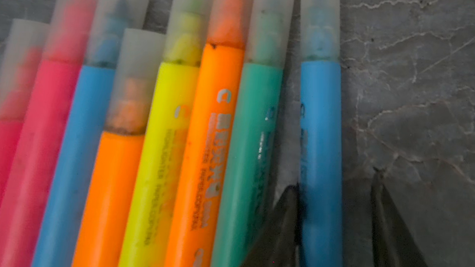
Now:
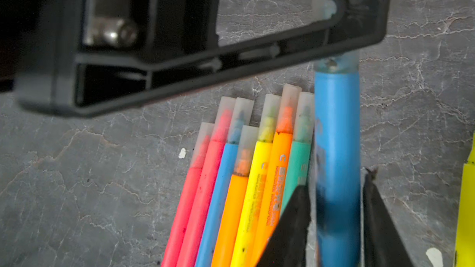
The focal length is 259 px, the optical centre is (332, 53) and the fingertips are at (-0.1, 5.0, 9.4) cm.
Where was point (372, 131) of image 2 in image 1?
[401, 47]
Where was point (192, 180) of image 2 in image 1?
out of view
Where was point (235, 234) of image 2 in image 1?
[117, 250]
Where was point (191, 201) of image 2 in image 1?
out of view
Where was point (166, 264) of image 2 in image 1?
out of view
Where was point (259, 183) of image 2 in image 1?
[171, 147]
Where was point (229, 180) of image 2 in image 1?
[96, 143]
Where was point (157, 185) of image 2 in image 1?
out of view
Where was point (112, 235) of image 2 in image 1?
out of view
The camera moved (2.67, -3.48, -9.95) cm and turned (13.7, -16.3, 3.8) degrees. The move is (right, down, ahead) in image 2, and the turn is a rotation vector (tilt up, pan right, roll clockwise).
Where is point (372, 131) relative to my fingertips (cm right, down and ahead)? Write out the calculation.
Same point in image 1: (401, 47)
Lens distortion: small
Without the rotation = (401, 47) rotated by (-13.7, 16.3, -3.8) degrees = (494, 106)
Parallax in x = 494 - 372 = 122 px
Pixels from centre = 494 - 332 = 162 px
Depth = (focal length * move right - pixels from centre * move ahead) / parallax = (259 * 2.67 - 162 * (-9.95)) / 122 = (691.53 - (-1611.9)) / 122 = 2303.43 / 122 = 18.9 cm
Right of the camera ≈ 2.9 cm
Down from the camera ≈ 5.3 cm
Offset = (right, down, depth) - fingertips = (2.9, 5.3, 18.9) - (-0.1, 5.0, 9.4) = (3.0, 0.3, 9.5) cm
Between the fingers? no
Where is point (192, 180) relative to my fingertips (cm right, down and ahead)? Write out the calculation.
Same point in image 1: out of view, so can't triangulate
Estimated depth ≈ 21.0 cm
Right of the camera ≈ -11.5 cm
Down from the camera ≈ 9.7 cm
Offset = (right, down, depth) - fingertips = (-11.5, 9.7, 21.0) - (-0.1, 5.0, 9.4) = (-11.4, 4.7, 11.6) cm
Between the fingers? no
